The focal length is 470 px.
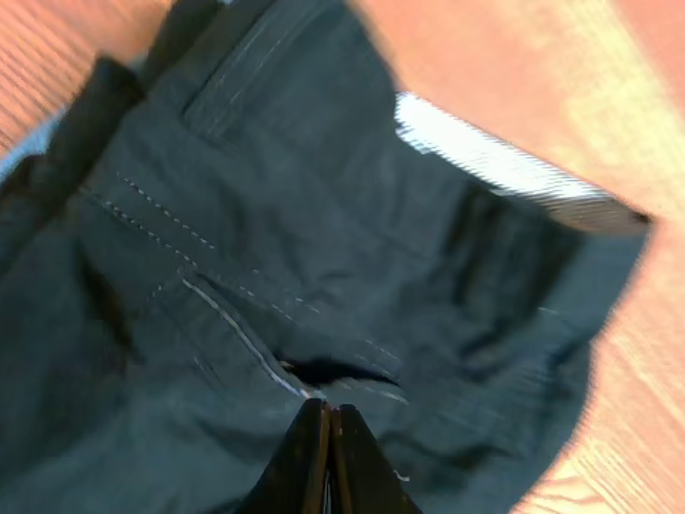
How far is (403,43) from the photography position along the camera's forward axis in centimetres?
27.4

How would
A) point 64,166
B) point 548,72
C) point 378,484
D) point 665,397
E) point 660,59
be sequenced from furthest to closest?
point 665,397 > point 660,59 > point 548,72 > point 64,166 > point 378,484

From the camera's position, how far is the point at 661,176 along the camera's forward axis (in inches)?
13.83

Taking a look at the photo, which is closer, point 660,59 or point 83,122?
point 83,122

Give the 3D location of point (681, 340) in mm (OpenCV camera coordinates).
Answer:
(273, 67, 375)

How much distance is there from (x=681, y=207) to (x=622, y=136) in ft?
0.27

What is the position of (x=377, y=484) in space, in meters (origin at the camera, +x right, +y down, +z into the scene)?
(0.005, 0.030, 0.061)

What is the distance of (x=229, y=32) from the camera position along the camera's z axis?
0.19 m

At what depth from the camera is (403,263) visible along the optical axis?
0.754ft

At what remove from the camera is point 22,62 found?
0.691 ft

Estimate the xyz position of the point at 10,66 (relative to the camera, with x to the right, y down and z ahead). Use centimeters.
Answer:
(-15.3, -8.8, 20.9)

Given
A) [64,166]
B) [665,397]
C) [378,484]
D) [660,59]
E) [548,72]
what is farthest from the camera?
[665,397]

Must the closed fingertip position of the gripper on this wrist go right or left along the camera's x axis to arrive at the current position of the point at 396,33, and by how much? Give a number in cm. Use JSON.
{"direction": "right", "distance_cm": 3.4}

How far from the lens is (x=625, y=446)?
1.198 feet

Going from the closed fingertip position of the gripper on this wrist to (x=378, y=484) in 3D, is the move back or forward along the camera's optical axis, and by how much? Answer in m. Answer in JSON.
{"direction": "back", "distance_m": 0.034}

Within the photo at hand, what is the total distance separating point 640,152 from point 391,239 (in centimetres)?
23.5

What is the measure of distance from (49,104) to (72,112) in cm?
2.4

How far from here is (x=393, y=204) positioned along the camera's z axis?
0.754ft

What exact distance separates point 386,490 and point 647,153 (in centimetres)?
37.5

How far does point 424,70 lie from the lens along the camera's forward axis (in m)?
0.28

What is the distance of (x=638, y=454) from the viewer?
0.37 meters

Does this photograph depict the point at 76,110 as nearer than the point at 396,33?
Yes

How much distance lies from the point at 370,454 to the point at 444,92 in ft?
0.85

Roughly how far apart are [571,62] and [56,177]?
0.32 metres

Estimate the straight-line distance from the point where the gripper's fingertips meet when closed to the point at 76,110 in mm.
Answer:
184

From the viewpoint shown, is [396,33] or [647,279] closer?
[396,33]

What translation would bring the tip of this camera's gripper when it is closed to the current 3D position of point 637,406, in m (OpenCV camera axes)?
(0.235, 0.083, 0.270)
